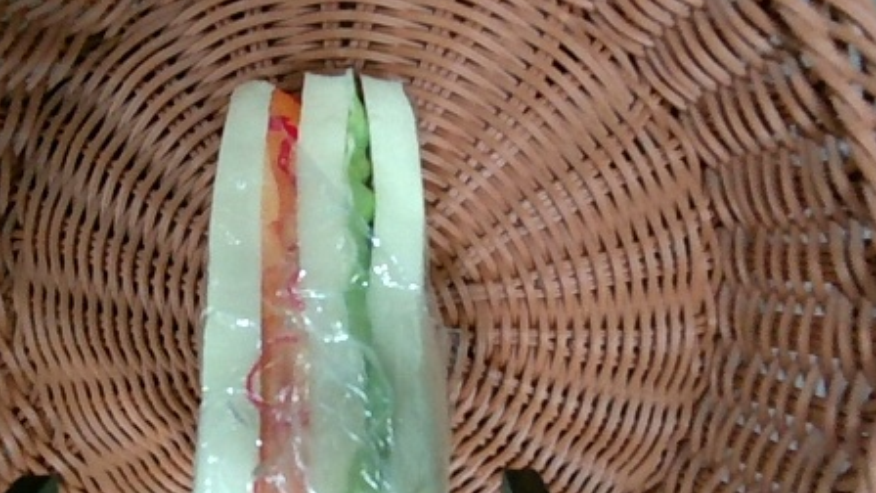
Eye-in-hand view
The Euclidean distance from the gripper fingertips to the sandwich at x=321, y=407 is 2.5cm.
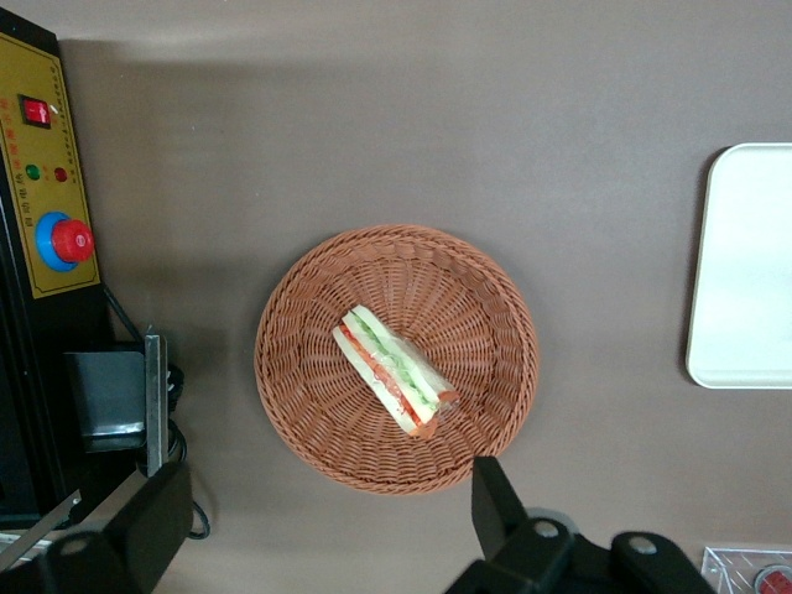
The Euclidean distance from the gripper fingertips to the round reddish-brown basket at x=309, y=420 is 39.3cm.
